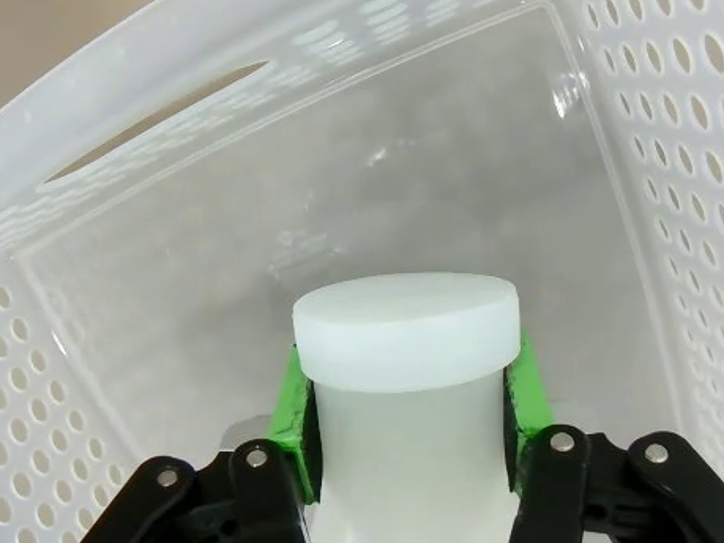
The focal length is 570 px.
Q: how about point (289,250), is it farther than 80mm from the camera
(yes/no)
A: yes
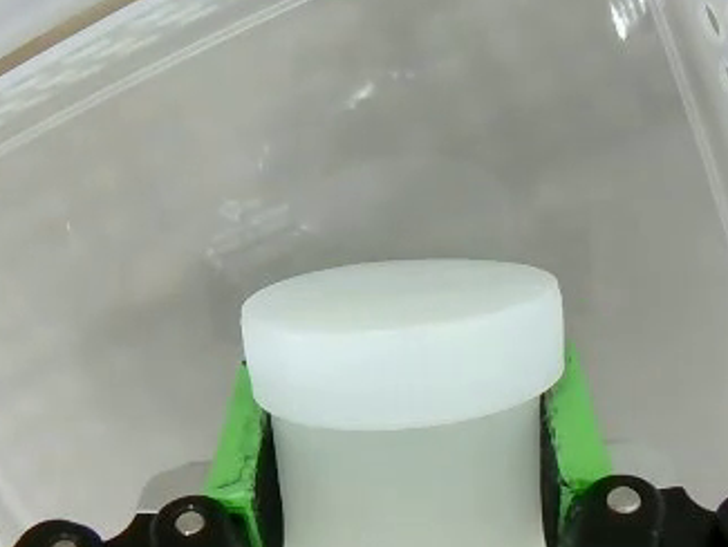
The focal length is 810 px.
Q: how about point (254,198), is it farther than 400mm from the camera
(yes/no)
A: no
